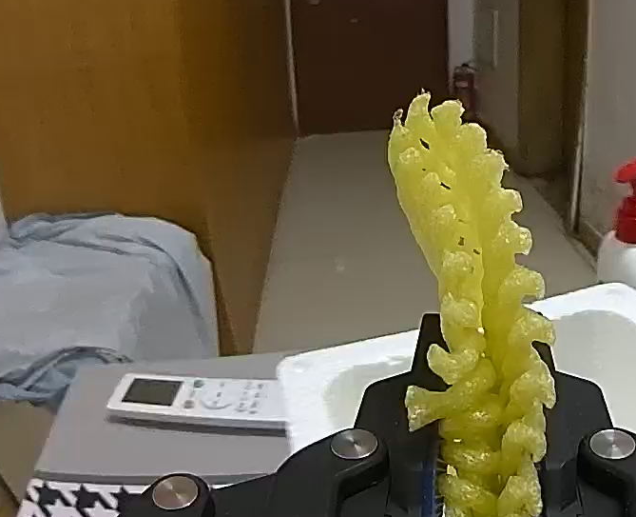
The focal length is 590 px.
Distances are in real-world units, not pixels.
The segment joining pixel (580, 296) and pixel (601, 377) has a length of 4 cm.
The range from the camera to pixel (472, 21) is 349 cm.
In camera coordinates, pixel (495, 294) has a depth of 8 cm.
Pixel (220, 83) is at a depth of 167 cm.
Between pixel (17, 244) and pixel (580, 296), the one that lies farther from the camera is pixel (17, 244).
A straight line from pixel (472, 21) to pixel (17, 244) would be 314 cm long.
